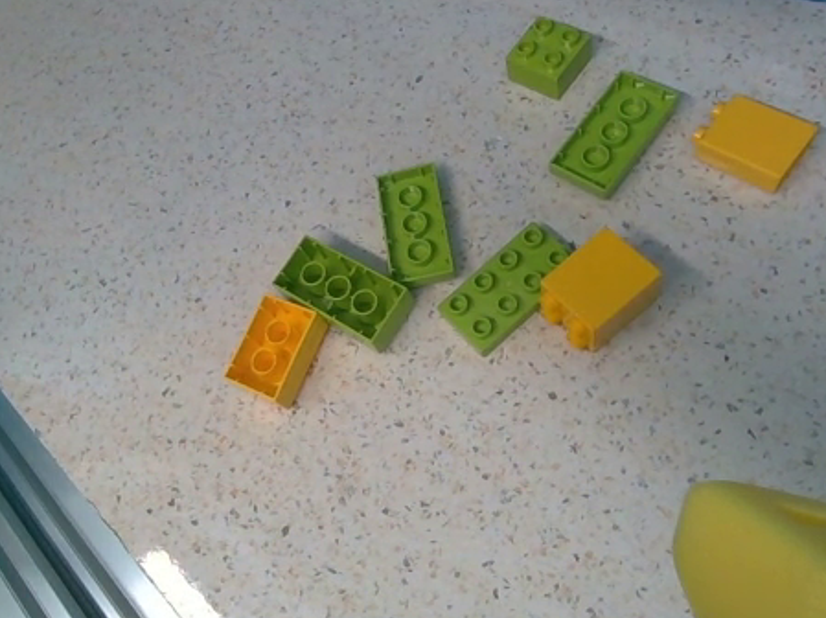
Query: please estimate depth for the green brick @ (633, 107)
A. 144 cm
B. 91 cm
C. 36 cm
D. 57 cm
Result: C
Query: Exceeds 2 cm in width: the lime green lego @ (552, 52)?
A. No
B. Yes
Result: B
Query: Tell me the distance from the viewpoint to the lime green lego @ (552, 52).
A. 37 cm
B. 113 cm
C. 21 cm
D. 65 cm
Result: A
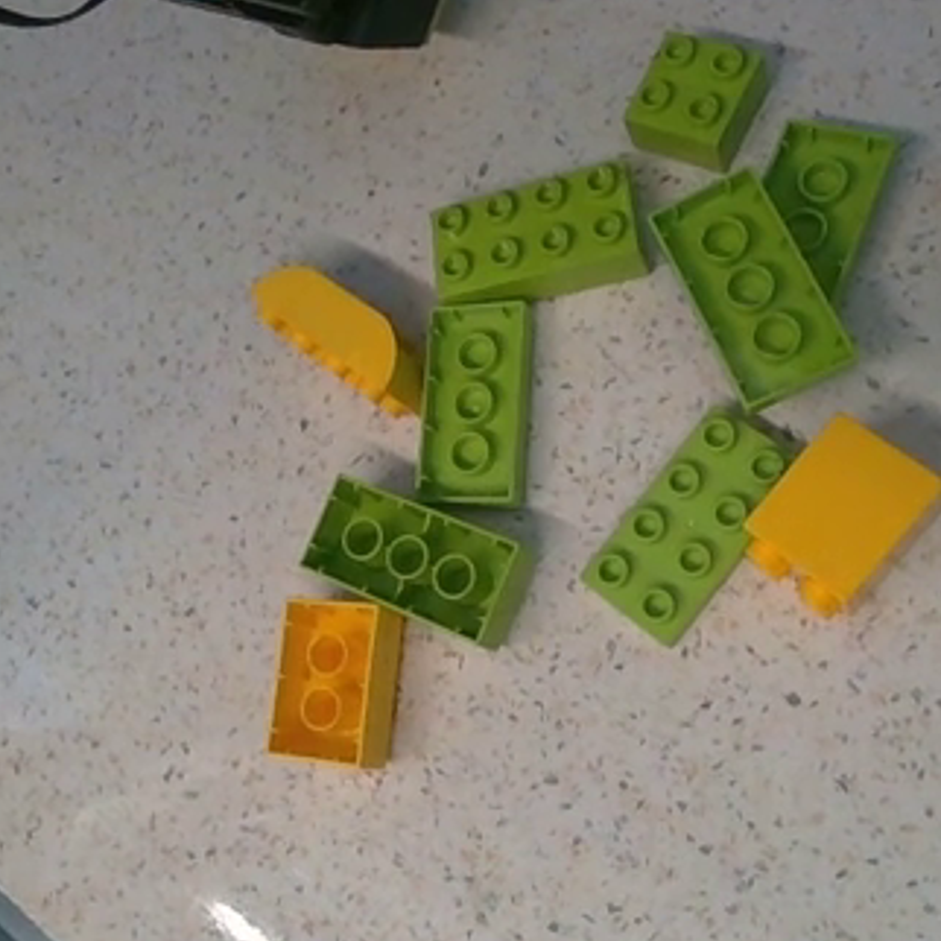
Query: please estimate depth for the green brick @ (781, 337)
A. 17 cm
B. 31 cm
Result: B
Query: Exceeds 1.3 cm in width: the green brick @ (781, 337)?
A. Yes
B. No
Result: A
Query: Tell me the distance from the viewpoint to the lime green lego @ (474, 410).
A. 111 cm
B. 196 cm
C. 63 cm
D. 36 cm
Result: D
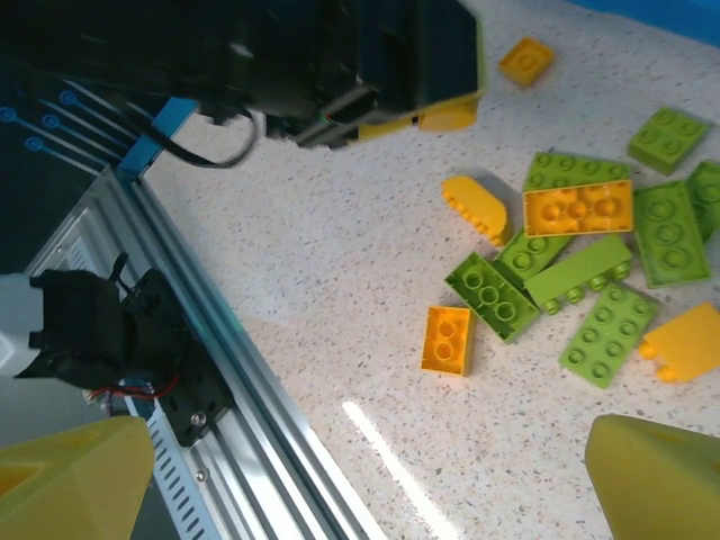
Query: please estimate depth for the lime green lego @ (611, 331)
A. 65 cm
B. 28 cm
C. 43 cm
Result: B
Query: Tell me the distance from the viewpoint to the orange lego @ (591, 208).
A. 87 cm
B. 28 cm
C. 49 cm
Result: B
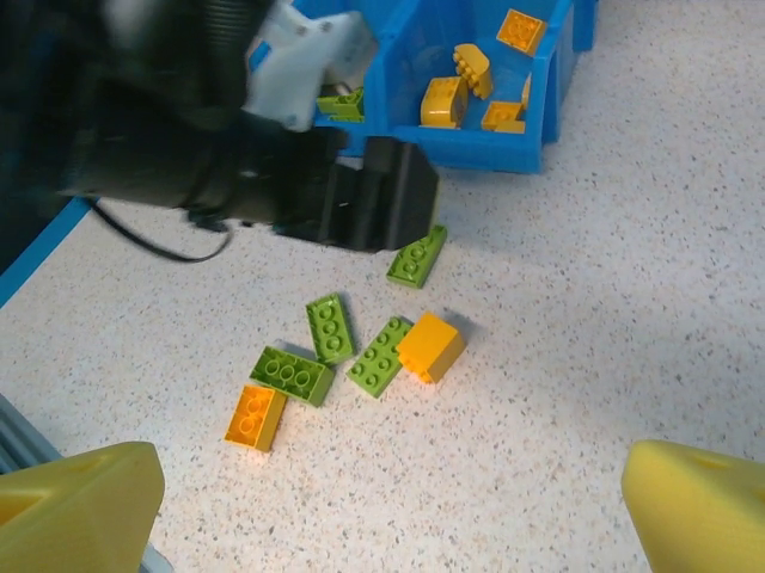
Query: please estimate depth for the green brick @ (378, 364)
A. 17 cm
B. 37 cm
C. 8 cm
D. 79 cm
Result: B
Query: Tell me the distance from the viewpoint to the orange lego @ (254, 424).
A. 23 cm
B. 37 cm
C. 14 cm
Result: B
